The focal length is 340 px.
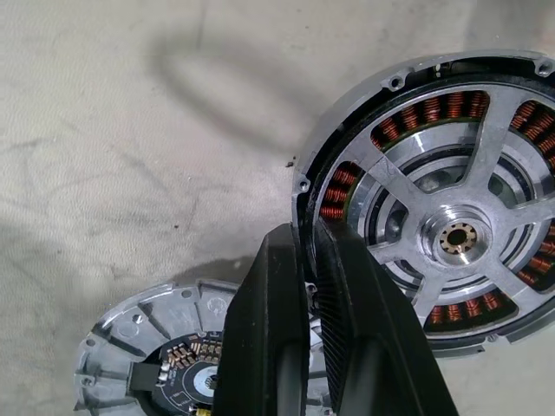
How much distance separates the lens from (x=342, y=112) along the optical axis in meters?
0.097

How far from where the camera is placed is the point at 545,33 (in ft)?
0.381

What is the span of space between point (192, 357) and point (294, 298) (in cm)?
8.0

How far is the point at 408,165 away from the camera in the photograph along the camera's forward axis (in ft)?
0.321

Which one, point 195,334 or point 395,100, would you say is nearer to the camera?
point 395,100

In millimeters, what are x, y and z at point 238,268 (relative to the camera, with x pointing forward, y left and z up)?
(128, 13, -23)

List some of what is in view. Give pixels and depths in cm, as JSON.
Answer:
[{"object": "lid", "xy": [148, 347], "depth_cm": 12.4}, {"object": "spoked rotor", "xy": [455, 238], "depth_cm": 9.9}]

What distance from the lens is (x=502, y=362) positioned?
6.31 inches

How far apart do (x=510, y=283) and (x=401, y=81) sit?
0.231ft

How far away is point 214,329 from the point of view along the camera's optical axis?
120 mm

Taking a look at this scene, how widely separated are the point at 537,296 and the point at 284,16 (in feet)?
0.387

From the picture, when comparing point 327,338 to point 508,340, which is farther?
point 508,340

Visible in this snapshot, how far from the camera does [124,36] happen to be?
0.102 metres

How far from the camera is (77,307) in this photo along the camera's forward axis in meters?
0.125

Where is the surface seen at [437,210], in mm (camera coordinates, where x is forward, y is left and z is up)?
(96, -47, -1)

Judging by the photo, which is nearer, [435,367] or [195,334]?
[435,367]

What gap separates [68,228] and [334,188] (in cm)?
9.1

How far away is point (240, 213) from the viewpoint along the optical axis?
122 mm
